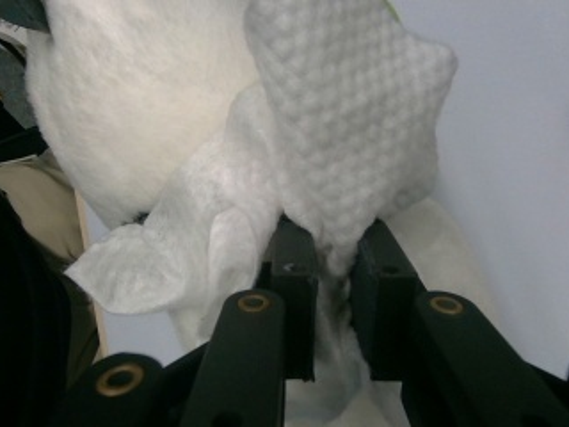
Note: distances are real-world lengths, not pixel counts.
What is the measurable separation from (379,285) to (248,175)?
0.043 m

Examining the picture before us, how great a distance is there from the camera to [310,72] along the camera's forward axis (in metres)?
0.079

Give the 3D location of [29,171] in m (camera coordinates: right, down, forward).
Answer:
(-0.234, -0.038, 0.354)

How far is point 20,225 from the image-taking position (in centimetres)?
33.7

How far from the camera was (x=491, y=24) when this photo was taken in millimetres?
254

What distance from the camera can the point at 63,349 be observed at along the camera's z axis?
0.328 meters

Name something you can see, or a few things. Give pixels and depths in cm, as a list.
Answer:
- wet wipe (338, 152): 8.5 cm

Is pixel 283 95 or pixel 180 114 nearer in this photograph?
pixel 283 95

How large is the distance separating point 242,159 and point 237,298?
4.0 cm

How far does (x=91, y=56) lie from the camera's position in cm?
10.0

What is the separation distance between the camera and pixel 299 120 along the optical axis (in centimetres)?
8.1

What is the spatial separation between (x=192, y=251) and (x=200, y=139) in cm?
3.2

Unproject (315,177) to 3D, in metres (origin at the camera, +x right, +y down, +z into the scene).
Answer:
(0.007, -0.008, 0.087)

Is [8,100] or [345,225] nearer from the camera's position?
[345,225]

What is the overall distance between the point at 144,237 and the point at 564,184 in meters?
0.235

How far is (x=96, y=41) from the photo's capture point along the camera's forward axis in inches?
3.85

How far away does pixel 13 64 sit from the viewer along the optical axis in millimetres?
1066

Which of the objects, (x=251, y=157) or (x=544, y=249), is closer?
(x=251, y=157)
